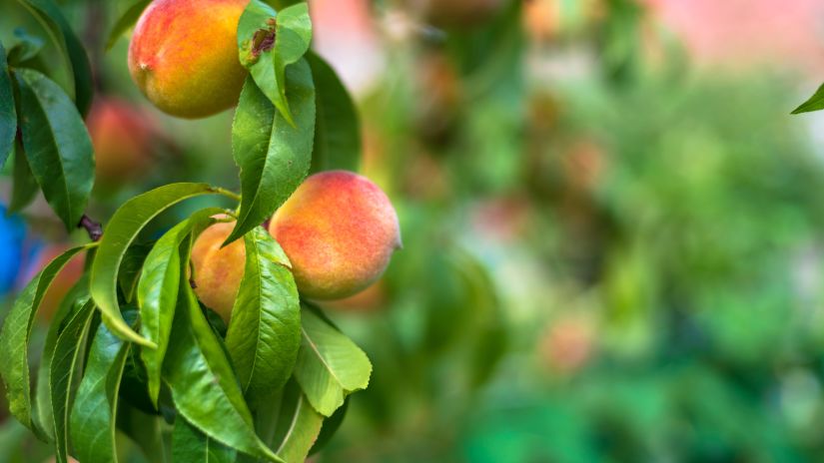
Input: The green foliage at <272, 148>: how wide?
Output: 3 centimetres wide.
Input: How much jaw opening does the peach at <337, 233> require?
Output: Roughly 6 centimetres.
